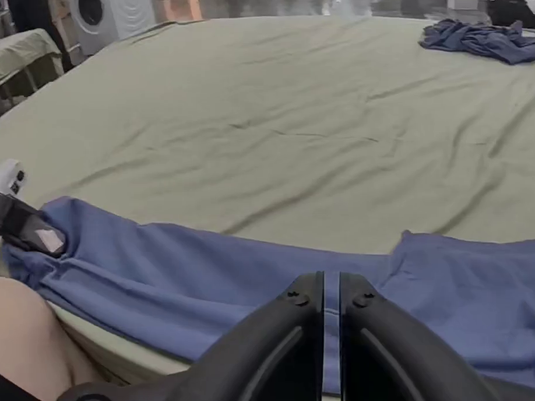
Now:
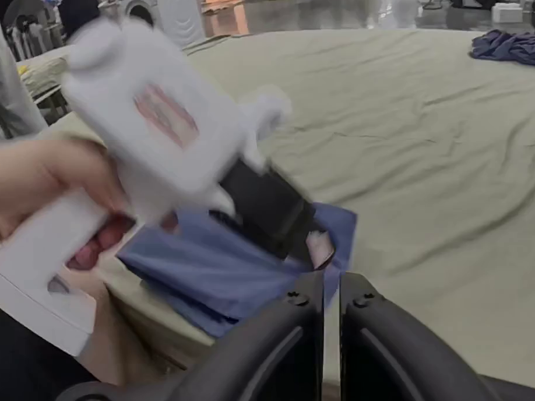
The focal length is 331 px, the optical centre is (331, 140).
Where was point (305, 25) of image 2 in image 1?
[256, 10]
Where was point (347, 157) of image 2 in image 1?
[284, 157]
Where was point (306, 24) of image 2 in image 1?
[258, 9]
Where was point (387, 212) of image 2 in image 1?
[322, 219]
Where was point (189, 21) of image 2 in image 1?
[138, 7]
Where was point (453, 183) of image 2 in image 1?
[394, 186]
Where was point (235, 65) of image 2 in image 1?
[178, 55]
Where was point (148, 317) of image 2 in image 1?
[86, 335]
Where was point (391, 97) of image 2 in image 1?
[335, 90]
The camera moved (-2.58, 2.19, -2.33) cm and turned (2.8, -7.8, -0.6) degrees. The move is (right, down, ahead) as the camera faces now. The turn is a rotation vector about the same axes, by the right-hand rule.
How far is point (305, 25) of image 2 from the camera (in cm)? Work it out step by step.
Same point in image 1: (256, 10)
Lens distortion: too large to triangulate
Depth ≈ 377.6 cm
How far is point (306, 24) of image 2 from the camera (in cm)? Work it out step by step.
Same point in image 1: (258, 9)
Lens distortion: too large to triangulate
Depth ≈ 376.7 cm
